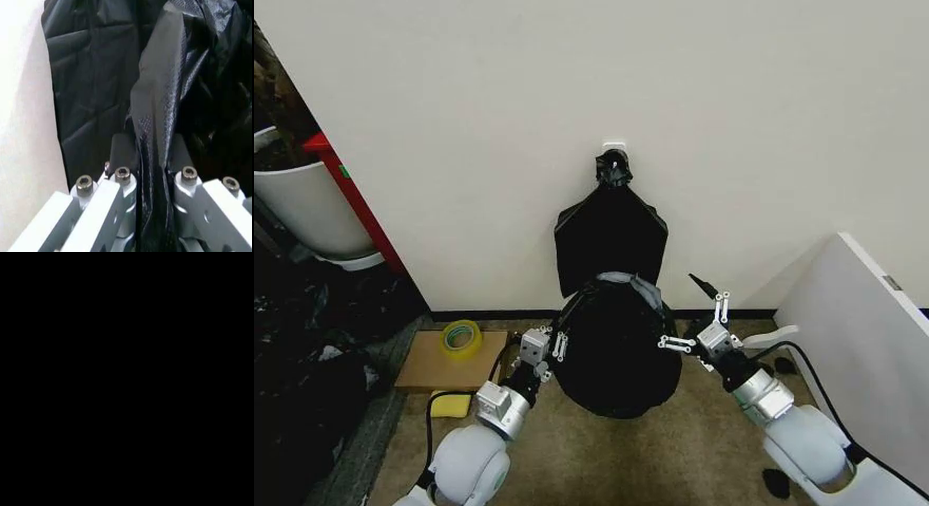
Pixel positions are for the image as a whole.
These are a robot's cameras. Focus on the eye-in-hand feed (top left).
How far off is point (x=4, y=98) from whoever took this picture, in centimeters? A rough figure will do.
32 centimeters

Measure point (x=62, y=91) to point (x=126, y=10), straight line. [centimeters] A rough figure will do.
17 centimeters

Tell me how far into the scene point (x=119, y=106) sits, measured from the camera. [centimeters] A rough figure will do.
41 centimeters

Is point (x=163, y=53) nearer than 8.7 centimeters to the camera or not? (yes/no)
no

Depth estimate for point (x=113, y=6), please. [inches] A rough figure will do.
13 inches

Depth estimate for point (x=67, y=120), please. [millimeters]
316 millimeters

